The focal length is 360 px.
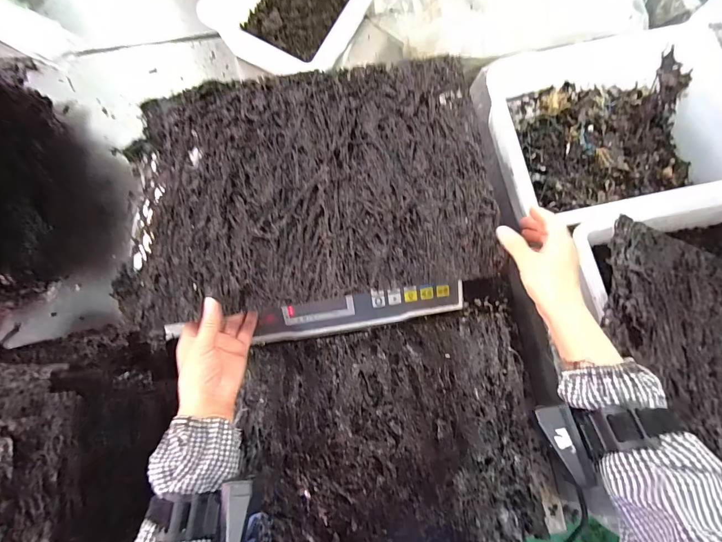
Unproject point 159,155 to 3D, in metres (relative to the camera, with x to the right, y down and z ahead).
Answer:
(-0.266, -0.151, 0.470)

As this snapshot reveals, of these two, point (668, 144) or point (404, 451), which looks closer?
point (404, 451)

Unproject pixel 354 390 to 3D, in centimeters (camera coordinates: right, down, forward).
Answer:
(-1.0, 16.8, 49.8)

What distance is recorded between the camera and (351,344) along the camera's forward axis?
51.8 centimetres

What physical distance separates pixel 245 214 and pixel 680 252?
593 millimetres

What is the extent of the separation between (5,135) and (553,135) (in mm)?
959

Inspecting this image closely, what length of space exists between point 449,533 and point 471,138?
1.676 ft

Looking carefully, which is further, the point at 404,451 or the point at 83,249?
the point at 83,249

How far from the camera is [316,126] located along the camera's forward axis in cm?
46.6

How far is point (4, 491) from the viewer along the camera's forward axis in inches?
11.97

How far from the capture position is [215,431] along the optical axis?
348mm

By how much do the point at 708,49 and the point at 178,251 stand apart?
2.785 feet

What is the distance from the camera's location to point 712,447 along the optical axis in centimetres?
41.8

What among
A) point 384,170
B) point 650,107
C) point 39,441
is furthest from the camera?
point 650,107

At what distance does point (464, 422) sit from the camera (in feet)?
1.634

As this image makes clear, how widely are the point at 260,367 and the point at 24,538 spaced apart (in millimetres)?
261

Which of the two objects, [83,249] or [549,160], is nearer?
[549,160]

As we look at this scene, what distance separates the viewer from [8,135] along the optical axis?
25.08 inches

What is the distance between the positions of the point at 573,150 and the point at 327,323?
0.495m

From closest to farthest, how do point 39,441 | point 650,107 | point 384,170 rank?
point 39,441 → point 384,170 → point 650,107

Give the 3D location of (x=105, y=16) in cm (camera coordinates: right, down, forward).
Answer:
(-68.7, -68.1, 96.3)

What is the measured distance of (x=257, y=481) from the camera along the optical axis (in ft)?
1.504

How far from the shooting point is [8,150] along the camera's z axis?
0.643m
